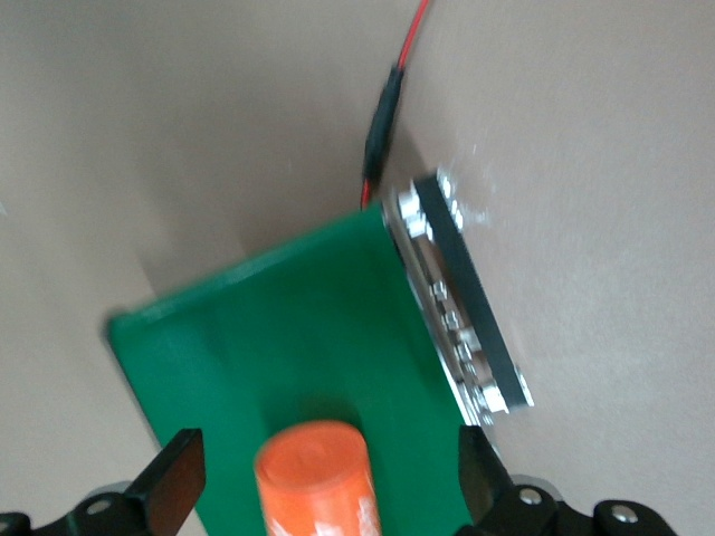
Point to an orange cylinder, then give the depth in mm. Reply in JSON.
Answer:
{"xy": [315, 476], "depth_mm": 170}

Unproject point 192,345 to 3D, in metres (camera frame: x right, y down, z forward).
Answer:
(-0.079, 0.034, 0.204)

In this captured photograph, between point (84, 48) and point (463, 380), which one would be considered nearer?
point (463, 380)

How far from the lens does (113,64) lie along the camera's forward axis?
253mm

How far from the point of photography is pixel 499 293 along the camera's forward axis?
23.8 cm

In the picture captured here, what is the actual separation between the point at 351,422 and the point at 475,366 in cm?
6.2

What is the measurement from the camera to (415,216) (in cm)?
17.4

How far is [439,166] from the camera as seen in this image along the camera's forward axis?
0.230 m

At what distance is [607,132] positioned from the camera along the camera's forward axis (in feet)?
0.692

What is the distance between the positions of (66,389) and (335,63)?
29.5cm

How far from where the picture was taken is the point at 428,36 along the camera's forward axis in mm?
217

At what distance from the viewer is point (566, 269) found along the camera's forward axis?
9.00 inches

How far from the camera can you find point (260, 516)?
215 millimetres

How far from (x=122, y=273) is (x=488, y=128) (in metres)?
0.243

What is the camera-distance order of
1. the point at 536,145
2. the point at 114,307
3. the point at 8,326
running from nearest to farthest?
the point at 536,145, the point at 114,307, the point at 8,326

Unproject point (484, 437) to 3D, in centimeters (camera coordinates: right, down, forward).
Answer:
(3.9, 5.3, 13.8)

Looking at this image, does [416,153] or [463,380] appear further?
[416,153]

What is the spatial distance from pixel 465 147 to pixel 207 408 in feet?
0.604
